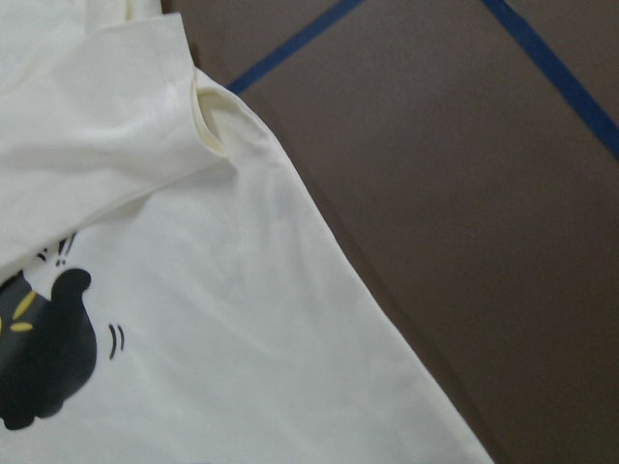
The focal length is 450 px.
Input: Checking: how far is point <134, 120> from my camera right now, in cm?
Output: 28.9
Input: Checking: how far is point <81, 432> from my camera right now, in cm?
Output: 28.1
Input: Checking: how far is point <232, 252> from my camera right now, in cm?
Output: 26.4
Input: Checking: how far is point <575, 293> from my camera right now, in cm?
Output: 20.6
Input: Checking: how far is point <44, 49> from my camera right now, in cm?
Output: 34.4
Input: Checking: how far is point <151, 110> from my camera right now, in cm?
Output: 28.4
